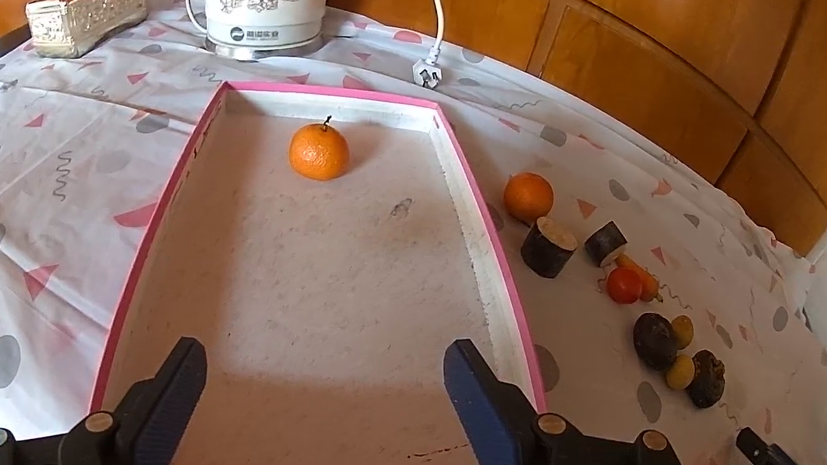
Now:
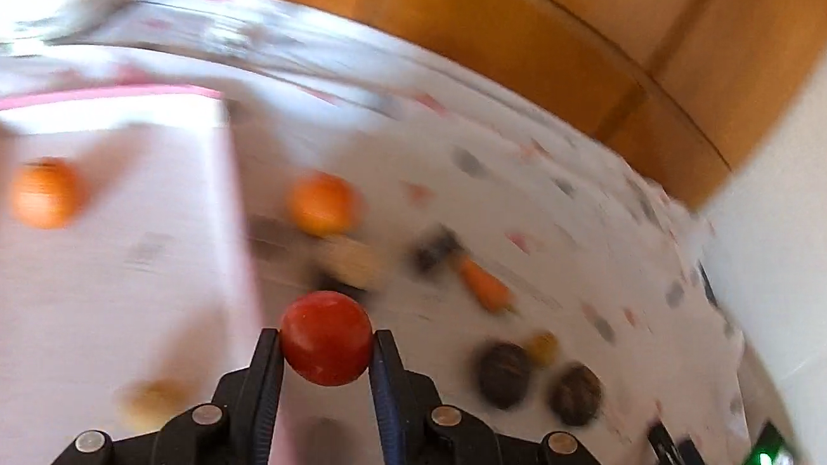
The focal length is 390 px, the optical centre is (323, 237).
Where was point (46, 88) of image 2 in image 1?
[281, 83]
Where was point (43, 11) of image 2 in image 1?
[261, 25]
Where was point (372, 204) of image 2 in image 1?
[555, 208]
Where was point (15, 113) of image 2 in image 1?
[261, 95]
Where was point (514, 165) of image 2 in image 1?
[652, 196]
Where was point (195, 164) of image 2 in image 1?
[425, 158]
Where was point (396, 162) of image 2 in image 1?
[566, 181]
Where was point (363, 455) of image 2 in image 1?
[564, 382]
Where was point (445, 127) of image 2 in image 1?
[600, 159]
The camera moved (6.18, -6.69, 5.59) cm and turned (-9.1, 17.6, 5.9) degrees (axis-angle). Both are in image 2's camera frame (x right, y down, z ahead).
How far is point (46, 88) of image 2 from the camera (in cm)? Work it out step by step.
In image 1: (281, 83)
Lens distortion: too large to triangulate
Depth by eye ≈ 24.2 cm
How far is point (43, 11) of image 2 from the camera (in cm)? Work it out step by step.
In image 1: (261, 25)
Lens distortion: too large to triangulate
Depth by eye ≈ 24.4 cm
